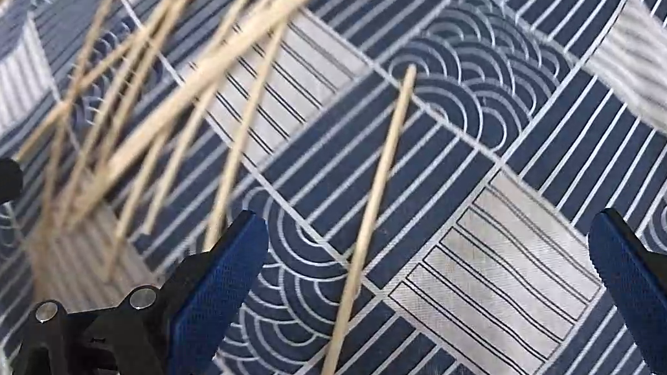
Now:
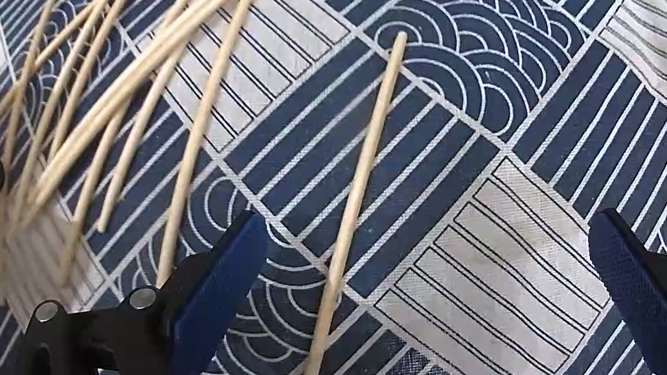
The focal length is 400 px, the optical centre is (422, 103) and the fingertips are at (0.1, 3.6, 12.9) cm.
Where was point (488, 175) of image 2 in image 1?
[485, 185]
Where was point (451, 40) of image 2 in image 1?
[453, 71]
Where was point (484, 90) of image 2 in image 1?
[482, 114]
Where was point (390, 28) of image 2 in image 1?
[402, 62]
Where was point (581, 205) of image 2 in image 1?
[567, 211]
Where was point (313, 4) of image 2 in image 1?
[335, 41]
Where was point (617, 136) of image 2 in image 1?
[601, 150]
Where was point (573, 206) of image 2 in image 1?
[560, 211]
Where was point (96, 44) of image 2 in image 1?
[140, 71]
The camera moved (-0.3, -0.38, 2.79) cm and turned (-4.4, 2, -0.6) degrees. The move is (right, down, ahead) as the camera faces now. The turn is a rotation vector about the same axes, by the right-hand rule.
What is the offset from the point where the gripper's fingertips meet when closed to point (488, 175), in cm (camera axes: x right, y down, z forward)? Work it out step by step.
In image 1: (485, 185)
Lens distortion: small
Without the rotation = (485, 185) rotated by (4.4, -2, 0.6) degrees = (469, 154)
Disparity in y = 154 - 175 = -21 px
Pixels from centre = 154 - 103 = 51 px
Depth = (focal length * move down - pixels from centre * move ahead) / disparity = (400 * (-0.38) - 51 * 2.79) / (-21) = (-152 - 142.29) / (-21) = -294.29 / (-21) = 14.0 cm
Right of the camera = (x - centre x) * depth / focal length = (488 - 422) * 14.0 / 400 = 2.3 cm
Down from the camera = (y - centre y) * depth / focal length = (175 - 103) * 14.0 / 400 = 2.5 cm
From the fingertips = (right, down, depth) - fingertips = (2.3, 2.5, 14.0) - (0.1, 3.6, 12.9) = (2.2, -1.1, 1.1) cm
Would the fingertips close on that exact spot? maybe
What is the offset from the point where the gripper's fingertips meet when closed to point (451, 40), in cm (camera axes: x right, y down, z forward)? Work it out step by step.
In image 1: (453, 71)
Lens distortion: small
Without the rotation = (453, 71) rotated by (4.4, -2, 0.6) degrees = (440, 40)
Disparity in x = 440 - 451 = -11 px
Pixels from centre = 440 - 422 = 18 px
Depth = (focal length * move right - pixels from centre * move ahead) / disparity = (400 * (-0.3) - 18 * 2.79) / (-11) = (-120 - 50.22) / (-11) = -170.22 / (-11) = 15.5 cm
Right of the camera = (x - centre x) * depth / focal length = (451 - 422) * 15.5 / 400 = 1.1 cm
Down from the camera = (y - centre y) * depth / focal length = (40 - 103) * 15.5 / 400 = -2.4 cm
From the fingertips = (right, down, depth) - fingertips = (1.1, -2.4, 15.5) - (0.1, 3.6, 12.9) = (1.0, -6.0, 2.6) cm
Would the fingertips close on that exact spot? no
